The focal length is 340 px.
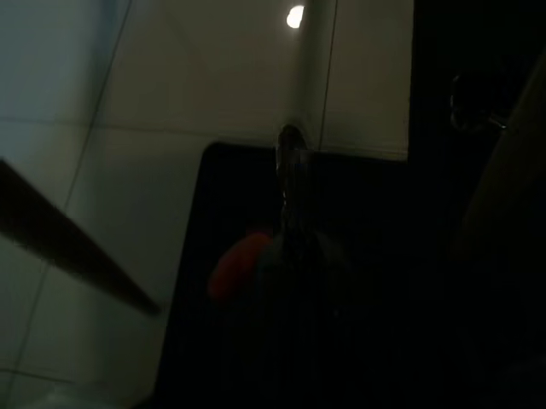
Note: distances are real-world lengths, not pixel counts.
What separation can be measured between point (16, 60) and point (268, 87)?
0.663 metres

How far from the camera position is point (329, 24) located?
32.91 inches

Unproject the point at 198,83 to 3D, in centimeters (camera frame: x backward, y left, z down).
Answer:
(-81.6, 17.8, -28.2)

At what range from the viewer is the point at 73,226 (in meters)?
0.387

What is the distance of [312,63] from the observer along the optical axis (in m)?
0.809

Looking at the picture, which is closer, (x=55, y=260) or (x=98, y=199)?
(x=55, y=260)

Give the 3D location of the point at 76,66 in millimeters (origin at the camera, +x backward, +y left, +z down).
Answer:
(-857, 494, -340)

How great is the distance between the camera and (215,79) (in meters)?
0.814

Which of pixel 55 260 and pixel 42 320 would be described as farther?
pixel 42 320

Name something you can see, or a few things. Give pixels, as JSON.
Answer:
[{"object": "dark mat", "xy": [257, 359]}]

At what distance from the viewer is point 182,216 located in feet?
2.404

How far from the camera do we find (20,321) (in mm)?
706

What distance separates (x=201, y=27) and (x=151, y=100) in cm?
22.7

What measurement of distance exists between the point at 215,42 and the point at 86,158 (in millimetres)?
414

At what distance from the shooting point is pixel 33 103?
0.847 metres

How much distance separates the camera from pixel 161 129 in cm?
79.6

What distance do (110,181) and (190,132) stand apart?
21.2 cm

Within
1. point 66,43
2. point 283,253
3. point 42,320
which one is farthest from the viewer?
point 66,43
